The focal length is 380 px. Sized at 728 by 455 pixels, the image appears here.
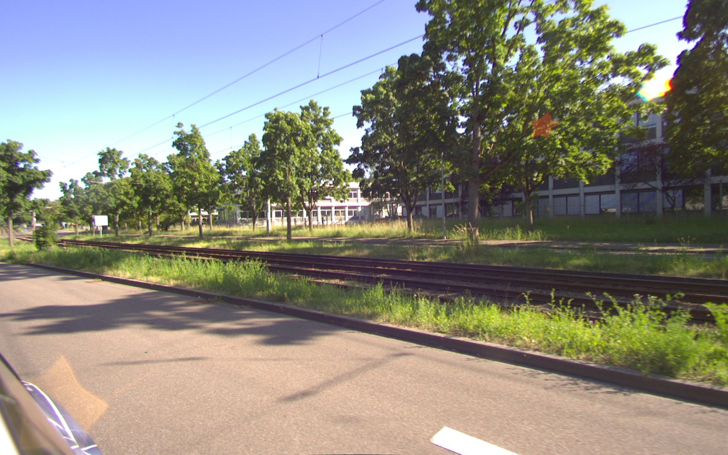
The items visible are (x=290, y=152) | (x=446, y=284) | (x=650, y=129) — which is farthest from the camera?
(x=290, y=152)

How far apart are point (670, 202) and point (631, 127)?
103ft

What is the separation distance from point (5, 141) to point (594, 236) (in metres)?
39.3

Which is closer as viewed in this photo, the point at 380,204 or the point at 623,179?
the point at 623,179

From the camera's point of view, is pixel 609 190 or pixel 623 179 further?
pixel 609 190

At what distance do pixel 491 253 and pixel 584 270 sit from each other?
374cm

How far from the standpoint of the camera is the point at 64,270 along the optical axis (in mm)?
13716

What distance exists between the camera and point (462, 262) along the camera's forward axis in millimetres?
13581

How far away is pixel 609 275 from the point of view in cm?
1024

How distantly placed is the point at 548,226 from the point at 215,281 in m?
32.1

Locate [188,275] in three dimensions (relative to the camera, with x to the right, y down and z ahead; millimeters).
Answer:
(-4378, 1243, 9755)

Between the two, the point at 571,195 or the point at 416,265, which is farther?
the point at 571,195

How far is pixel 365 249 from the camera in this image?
18.0 meters

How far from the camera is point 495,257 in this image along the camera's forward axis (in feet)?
45.4

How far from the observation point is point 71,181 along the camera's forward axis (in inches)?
2460

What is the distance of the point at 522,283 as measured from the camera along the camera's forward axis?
9523mm

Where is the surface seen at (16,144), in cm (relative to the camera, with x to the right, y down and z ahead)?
(-2367, -551, 2615)

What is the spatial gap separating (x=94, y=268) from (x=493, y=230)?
3010 cm

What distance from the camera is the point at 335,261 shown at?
16173mm

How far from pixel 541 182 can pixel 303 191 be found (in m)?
19.0

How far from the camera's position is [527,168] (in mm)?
26277

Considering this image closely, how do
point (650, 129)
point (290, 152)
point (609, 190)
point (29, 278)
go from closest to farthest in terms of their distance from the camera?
point (650, 129) → point (29, 278) → point (290, 152) → point (609, 190)

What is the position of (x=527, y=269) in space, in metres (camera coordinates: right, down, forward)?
(5.19, 1.29, 11.61)
